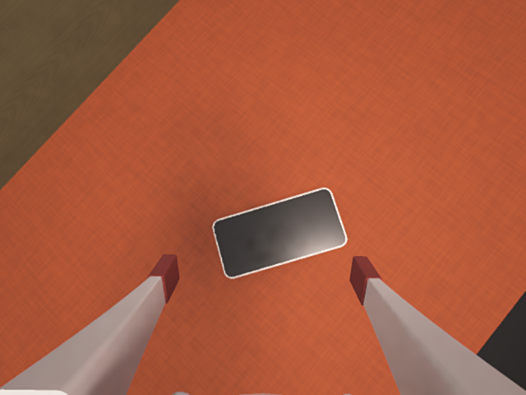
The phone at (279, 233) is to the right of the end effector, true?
yes
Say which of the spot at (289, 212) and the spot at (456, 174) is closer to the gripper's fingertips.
the spot at (289, 212)
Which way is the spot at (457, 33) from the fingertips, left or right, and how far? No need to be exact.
241 mm right
